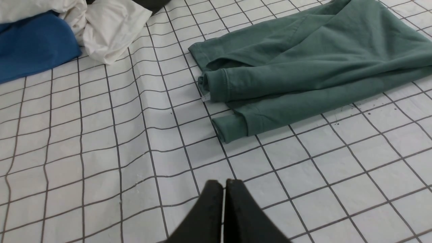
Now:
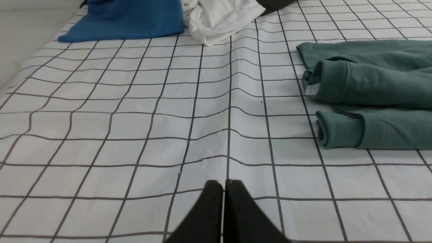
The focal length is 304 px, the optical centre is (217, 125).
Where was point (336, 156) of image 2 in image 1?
[235, 146]
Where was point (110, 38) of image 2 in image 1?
[10, 79]
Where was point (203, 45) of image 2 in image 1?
[104, 64]
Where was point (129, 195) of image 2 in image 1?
[85, 234]
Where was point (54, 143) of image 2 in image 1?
[1, 209]
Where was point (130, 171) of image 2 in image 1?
[79, 213]
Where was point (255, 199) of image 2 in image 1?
[183, 203]
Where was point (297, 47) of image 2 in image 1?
[189, 49]
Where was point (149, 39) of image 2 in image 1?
[50, 71]
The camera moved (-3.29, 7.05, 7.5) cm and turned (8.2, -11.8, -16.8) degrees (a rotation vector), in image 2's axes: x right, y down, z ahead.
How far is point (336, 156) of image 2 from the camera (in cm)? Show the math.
Match in image 1: (235, 146)
Lens distortion: small
Corrected for the turn = (235, 146) rotated by (-8.2, 11.8, 16.8) degrees = (286, 205)
Parallax in x = 286 − 336 = -50 px
Pixels from centre = 286 − 217 = 69 px
Depth = (focal length × move right − pixels from centre × move ahead) ÷ parallax = (304 × (-3.29) − 69 × 7.5) ÷ (-50) = (-1000.16 − 517.5) ÷ (-50) = -1517.66 ÷ (-50) = 30.4 cm
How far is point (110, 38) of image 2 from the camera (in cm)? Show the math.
Match in image 1: (10, 79)
Lens distortion: small
Corrected for the turn = (10, 79) rotated by (-8.2, 11.8, 16.8) degrees = (107, 83)
Parallax in y = 83 − 38 = 45 px
Pixels from centre = 83 − 125 = -42 px
Depth = (focal length × move down − pixels from centre × move ahead) ÷ parallax = (304 × 7.05 − (-42) × 7.5) ÷ 45 = (2143.2 − (-315)) ÷ 45 = 2458.2 ÷ 45 = 54.6 cm
